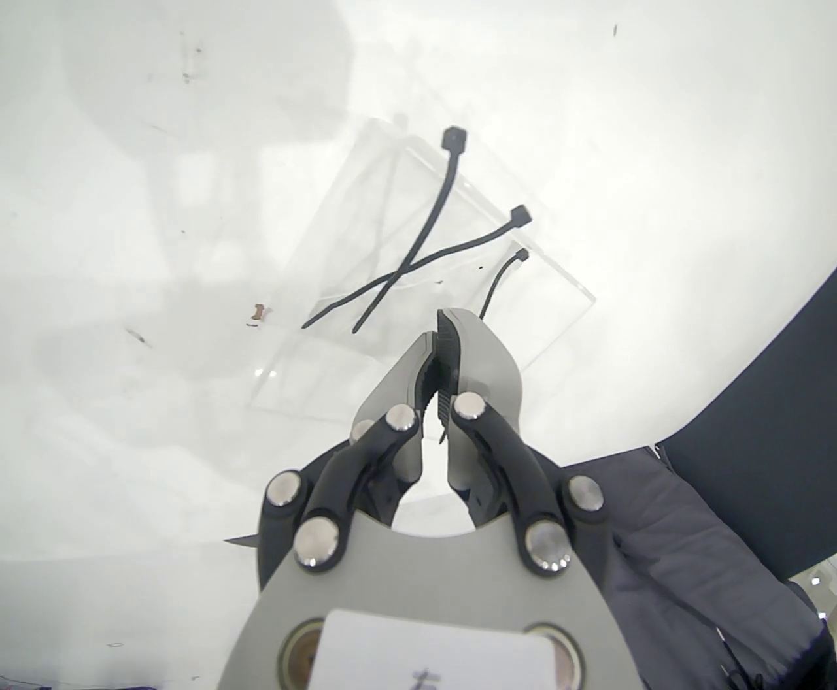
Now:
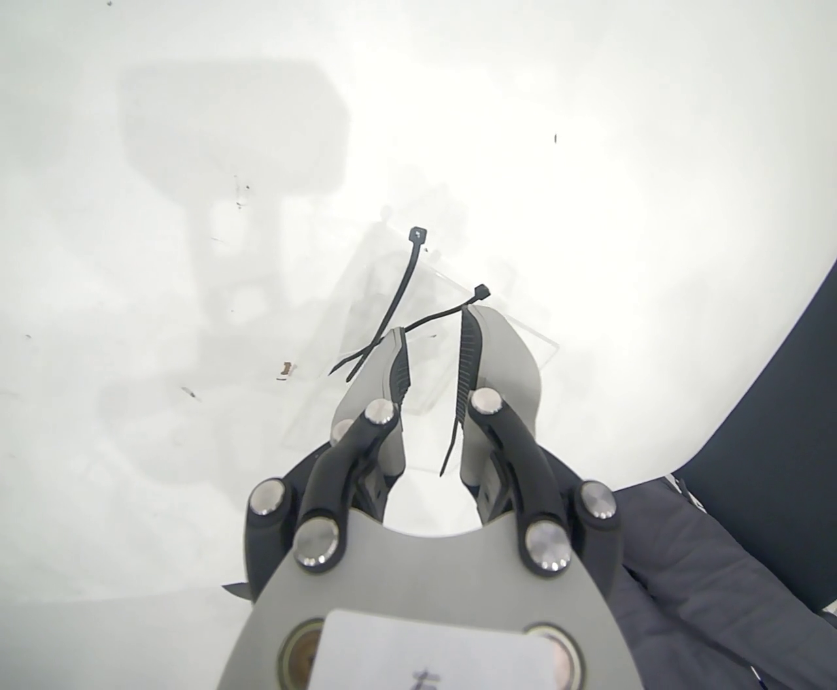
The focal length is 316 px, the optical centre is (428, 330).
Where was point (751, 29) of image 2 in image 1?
out of view
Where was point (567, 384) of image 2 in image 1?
[577, 347]
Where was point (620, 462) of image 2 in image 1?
[614, 430]
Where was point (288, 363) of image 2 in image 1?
[260, 306]
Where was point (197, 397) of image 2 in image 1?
[148, 343]
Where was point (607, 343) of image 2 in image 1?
[627, 303]
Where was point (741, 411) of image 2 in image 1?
[737, 385]
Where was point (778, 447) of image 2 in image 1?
[768, 422]
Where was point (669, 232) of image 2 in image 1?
[716, 177]
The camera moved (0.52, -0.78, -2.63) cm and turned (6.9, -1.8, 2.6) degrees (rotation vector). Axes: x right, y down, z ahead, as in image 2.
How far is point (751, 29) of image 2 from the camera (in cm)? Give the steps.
Same point in image 1: out of view, so can't triangulate
Estimated depth ≈ 13.7 cm
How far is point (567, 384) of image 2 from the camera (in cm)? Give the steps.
Same point in image 1: (577, 347)
Lens distortion: small
Without the rotation = (577, 347) rotated by (-6.9, 1.8, -2.6) degrees = (593, 379)
Parallax in x = 593 − 567 = 26 px
Pixels from centre = 593 − 428 = 165 px
Depth = (focal length × move right − pixels from centre × move ahead) / parallax = (316 × 0.52 − 165 × (-2.63)) / 26 = (164.32 − (-433.95)) / 26 = 598.27 / 26 = 23.0 cm
